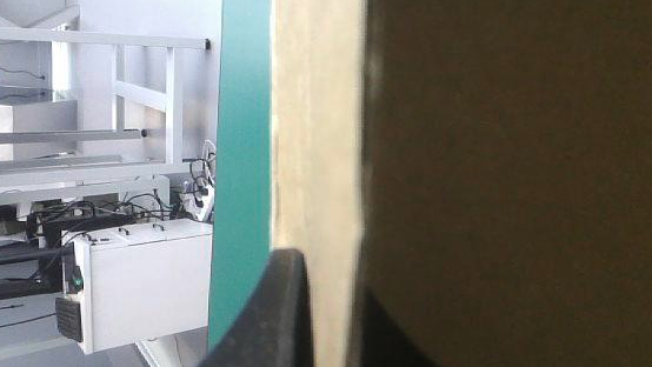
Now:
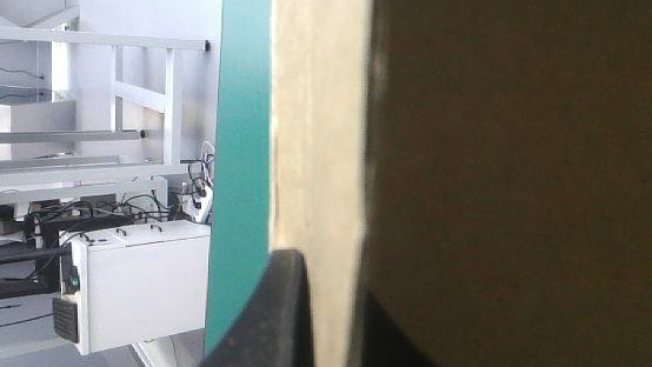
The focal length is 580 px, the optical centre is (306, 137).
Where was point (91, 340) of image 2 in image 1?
[94, 339]
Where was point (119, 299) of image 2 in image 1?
[122, 298]
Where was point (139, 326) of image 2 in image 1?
[142, 325]
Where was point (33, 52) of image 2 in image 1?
[34, 52]
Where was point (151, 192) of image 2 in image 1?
[153, 191]
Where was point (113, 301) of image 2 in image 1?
[116, 300]
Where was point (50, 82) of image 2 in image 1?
[50, 82]
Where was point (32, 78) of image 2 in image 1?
[33, 78]
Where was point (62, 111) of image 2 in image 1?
[64, 110]
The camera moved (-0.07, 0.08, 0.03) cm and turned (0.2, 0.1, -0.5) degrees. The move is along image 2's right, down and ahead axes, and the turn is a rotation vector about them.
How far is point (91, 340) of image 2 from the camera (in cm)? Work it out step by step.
In image 1: (94, 339)
Lens distortion: small
Corrected for the turn = (94, 339) rotated by (-0.2, -0.1, 0.5) degrees = (91, 340)
Shift in x = 91 - 91 = 0 px, too small to triangulate
Depth ~ 242.9 cm
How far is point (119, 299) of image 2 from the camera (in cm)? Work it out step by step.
In image 1: (122, 298)
Lens distortion: small
Corrected for the turn = (122, 298) rotated by (-0.2, -0.1, 0.5) degrees = (119, 299)
Shift in x = 119 - 119 = 0 px, too small to triangulate
Depth ~ 247.9 cm
